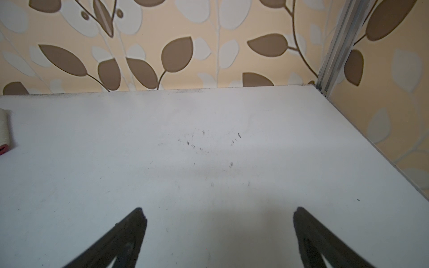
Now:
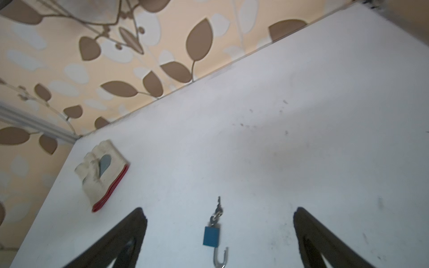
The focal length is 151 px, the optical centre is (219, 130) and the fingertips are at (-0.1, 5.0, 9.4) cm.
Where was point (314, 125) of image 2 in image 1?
[259, 164]
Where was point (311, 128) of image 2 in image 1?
[256, 167]
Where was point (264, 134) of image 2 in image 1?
[208, 159]
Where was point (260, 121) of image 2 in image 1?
[208, 145]
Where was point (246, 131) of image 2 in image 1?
[189, 151]
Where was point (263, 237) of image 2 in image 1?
out of view
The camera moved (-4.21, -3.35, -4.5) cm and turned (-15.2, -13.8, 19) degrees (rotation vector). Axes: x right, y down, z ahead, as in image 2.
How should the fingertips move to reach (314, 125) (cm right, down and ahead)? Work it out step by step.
Match in image 1: (259, 164)
Lens distortion: small, but non-square pixels can throw off triangulation
Depth by eye ≈ 26.0 cm
Right of the camera = (x - centre x) * depth / focal length = (314 - 219) * 26.0 / 151 = 16.4 cm
Down from the camera = (y - centre y) * depth / focal length = (125 - 130) * 26.0 / 151 = -0.9 cm
Offset = (right, down, depth) - fingertips = (16.4, -0.9, 26.0) - (-0.1, 5.0, 9.4) = (16.5, -5.9, 16.6) cm
Would the fingertips close on that exact spot? no
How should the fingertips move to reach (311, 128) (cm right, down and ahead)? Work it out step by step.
Match in image 1: (256, 167)
Lens distortion: small, but non-square pixels can throw off triangulation
Depth by eye ≈ 25.9 cm
Right of the camera ≈ 15.7 cm
Down from the camera ≈ -0.2 cm
Offset = (right, down, depth) - fingertips = (15.7, -0.2, 25.9) - (-0.1, 5.0, 9.4) = (15.8, -5.2, 16.5) cm
Would the fingertips close on that exact spot? no
